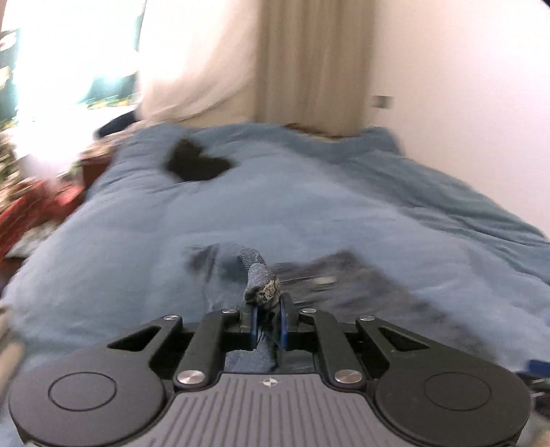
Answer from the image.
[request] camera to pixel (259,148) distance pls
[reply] About 1305 mm
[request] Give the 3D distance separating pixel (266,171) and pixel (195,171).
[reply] About 330 mm
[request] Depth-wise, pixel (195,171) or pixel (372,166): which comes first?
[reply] Pixel (195,171)
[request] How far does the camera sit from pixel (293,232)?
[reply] About 580 mm
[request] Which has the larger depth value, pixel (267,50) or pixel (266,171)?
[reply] Pixel (267,50)
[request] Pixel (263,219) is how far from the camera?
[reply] About 637 mm
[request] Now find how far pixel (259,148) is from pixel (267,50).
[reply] About 840 mm
